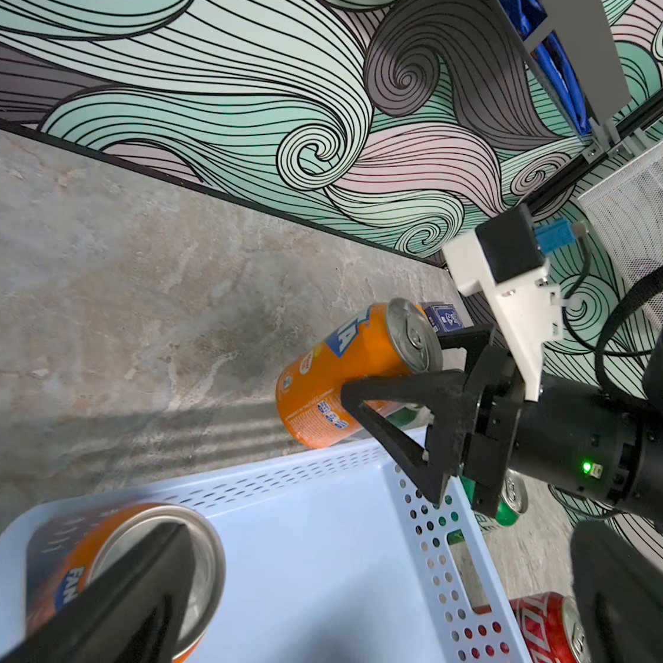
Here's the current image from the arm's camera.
Lining the jaws up with the red can located at column 546, row 612 requires a translation of 15.1 centimetres to the right and 29.6 centimetres down.
Right now, the orange can located at column 385, row 342 is 14.8 centimetres from the gripper tips.
To be level with the red can located at column 546, row 612, the gripper must still advance 14.3 centimetres.
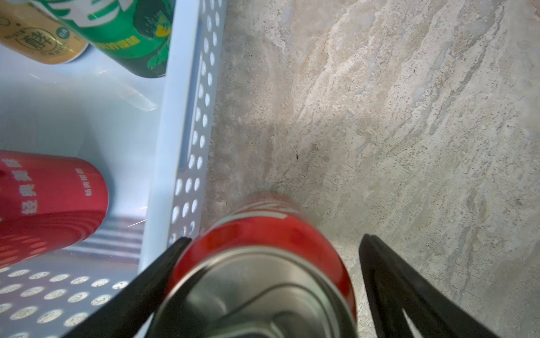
Lining the jaws up with the red cola can located at column 53, row 189 requires a translation of 14.4 centimetres to the left and 2.1 centimetres up.
Right now, the gold-top can located at column 57, row 49 is 23.6 centimetres from the gripper tips.
To be level with the red cola can located at column 53, row 189, the gripper must still advance 4.0 centimetres.
